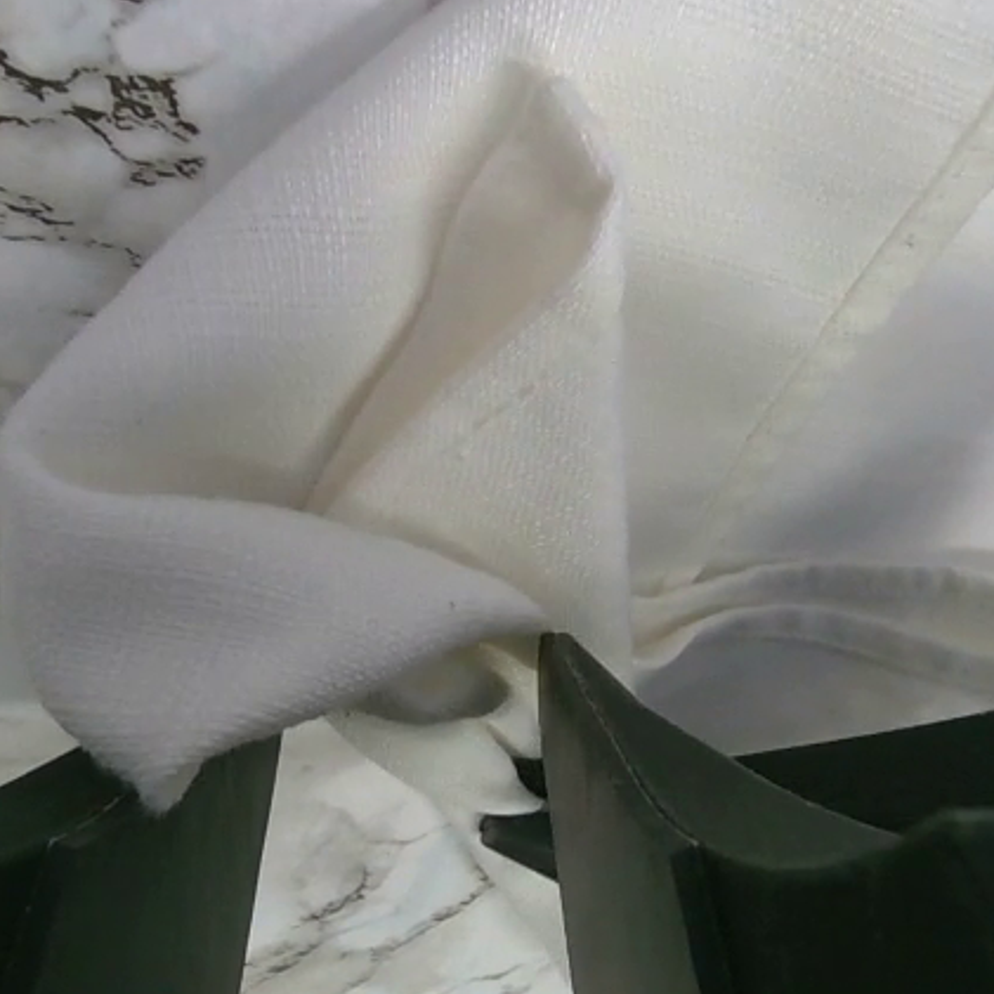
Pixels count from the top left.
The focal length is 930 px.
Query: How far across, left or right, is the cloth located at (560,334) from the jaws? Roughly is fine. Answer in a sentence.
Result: Taken left-right from the claw, the cloth located at (560,334) is located 2 centimetres right.
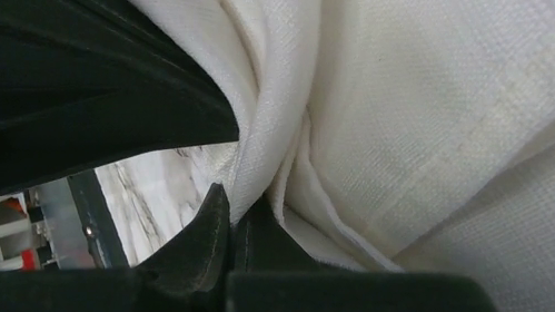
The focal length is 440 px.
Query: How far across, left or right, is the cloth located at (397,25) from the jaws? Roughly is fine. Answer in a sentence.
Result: Taken left-right from the claw, the cloth located at (397,25) is located 4 centimetres right.
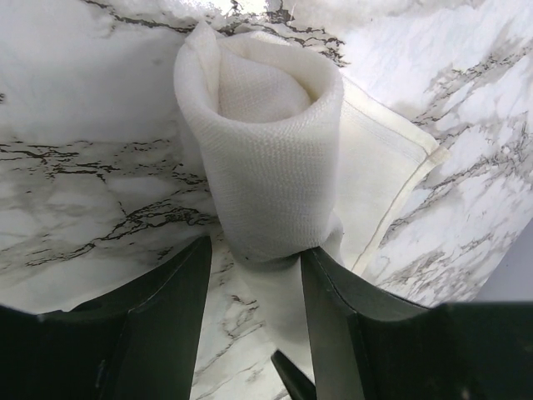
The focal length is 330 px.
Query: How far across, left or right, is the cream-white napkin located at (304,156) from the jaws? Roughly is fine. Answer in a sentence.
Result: Taken left-right from the claw, the cream-white napkin located at (304,156) is located 2 centimetres right.
